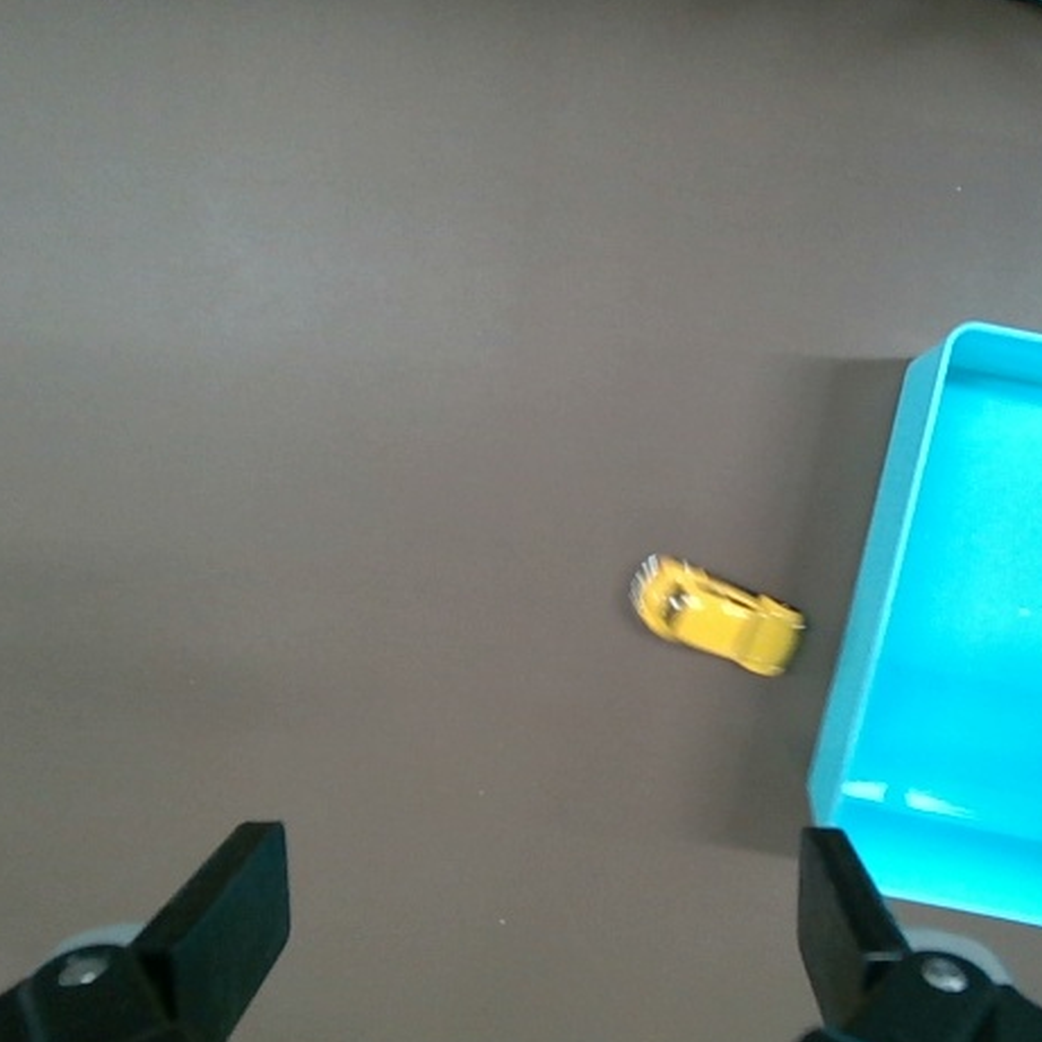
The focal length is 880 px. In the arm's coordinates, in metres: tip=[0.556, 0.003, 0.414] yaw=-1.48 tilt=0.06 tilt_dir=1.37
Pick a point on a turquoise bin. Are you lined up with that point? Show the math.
Turquoise bin: at (866, 663)
Going straight down, the gripper lands at: (625, 558)
Gap right in the picture ≈ 0.135 m
Gap up in the picture ≈ -0.043 m
Picture right, in the arm's axes = (cos(yaw), sin(yaw)) = (cos(-1.48), sin(-1.48)) = (0.091, -0.996)
Picture up, in the arm's axes = (-sin(yaw), cos(yaw)) = (0.996, 0.091)
Move = gap right · picture right + gap up · picture up = 0.135 · (0.091, -0.996) + (-0.043) · (0.996, 0.091) = (-0.031, -0.138) m
Goal = tip + move = (0.556, 0.003) + (-0.031, -0.138) = (0.525, -0.135) m
Distance to move = √((-0.031)² + (-0.138)²) = 0.141 m
Lined up (within 0.02 m)? 0.141 ≥ 0.02, so no
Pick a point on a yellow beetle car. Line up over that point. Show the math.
Yellow beetle car: at (717, 622)
Going straight down, the gripper lands at: (625, 558)
Gap right in the picture ≈ 0.060 m
Gap up in the picture ≈ -0.039 m
Picture right, in the arm's axes = (cos(yaw), sin(yaw)) = (cos(-1.48), sin(-1.48)) = (0.091, -0.996)
Picture up, in the arm's axes = (-sin(yaw), cos(yaw)) = (0.996, 0.091)
Move = gap right · picture right + gap up · picture up = 0.060 · (0.091, -0.996) + (-0.039) · (0.996, 0.091) = (-0.033, -0.063) m
Goal = tip + move = (0.556, 0.003) + (-0.033, -0.063) = (0.523, -0.060) m
Distance to move = √((-0.033)² + (-0.063)²) = 0.071 m
Already lined up (within 0.02 m)? 0.071 ≥ 0.02, so no
